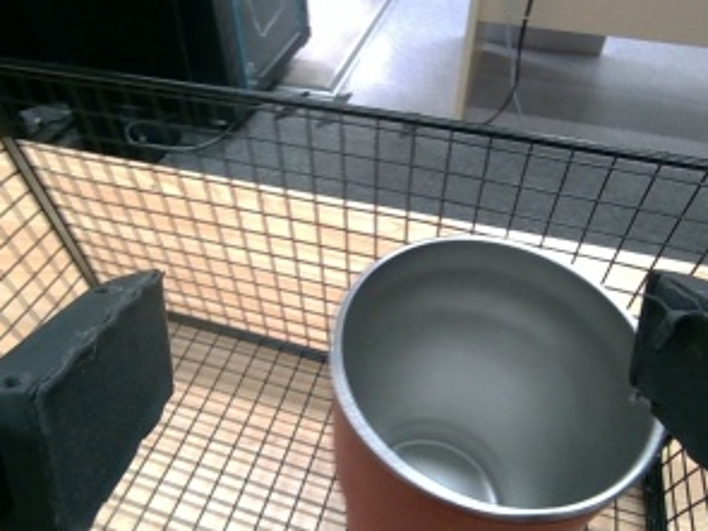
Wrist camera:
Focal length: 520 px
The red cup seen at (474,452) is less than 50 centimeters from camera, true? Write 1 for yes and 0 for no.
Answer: 1
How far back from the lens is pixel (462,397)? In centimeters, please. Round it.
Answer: 21
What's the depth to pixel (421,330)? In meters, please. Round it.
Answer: 0.19
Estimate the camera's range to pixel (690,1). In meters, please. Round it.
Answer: 1.21
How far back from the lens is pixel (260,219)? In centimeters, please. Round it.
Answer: 38
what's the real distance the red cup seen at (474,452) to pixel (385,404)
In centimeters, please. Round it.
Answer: 5
